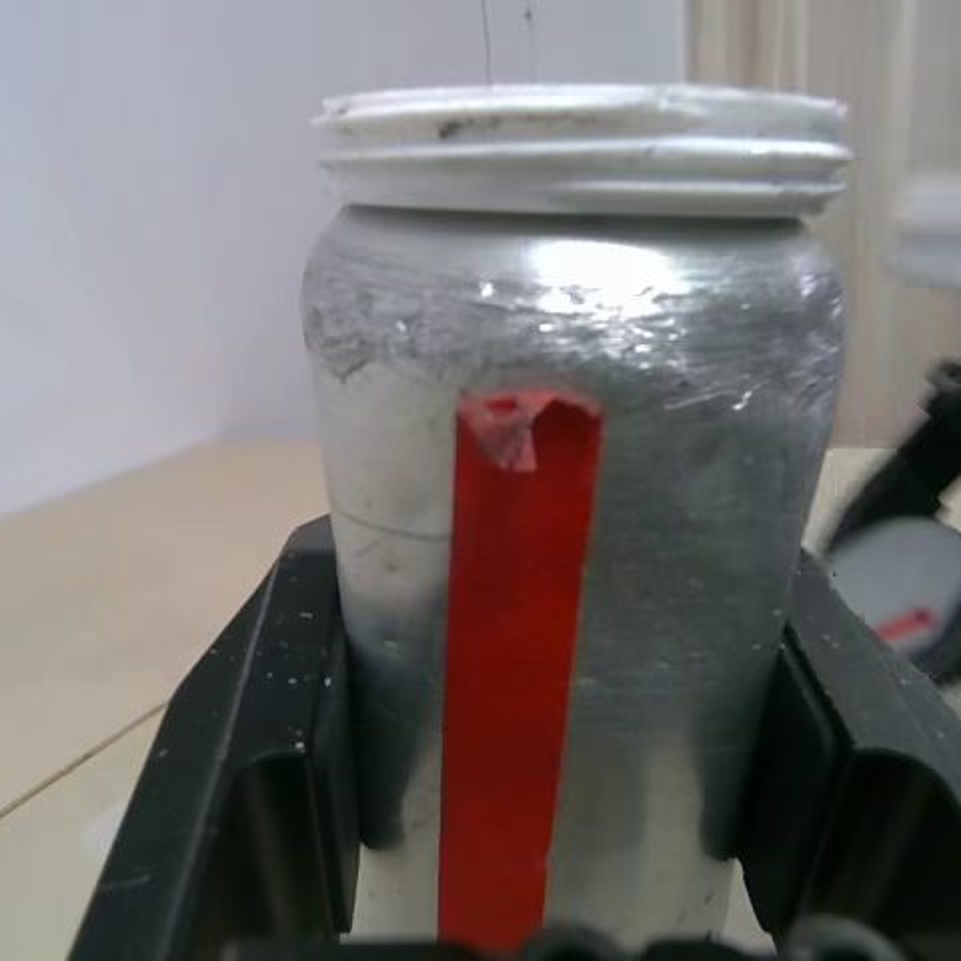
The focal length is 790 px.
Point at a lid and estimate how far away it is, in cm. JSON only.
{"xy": [531, 149], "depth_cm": 5.4}
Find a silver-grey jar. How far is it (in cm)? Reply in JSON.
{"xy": [605, 245], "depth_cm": 5.5}
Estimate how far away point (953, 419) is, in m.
0.200
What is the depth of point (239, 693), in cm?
6.3
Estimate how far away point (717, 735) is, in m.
0.065
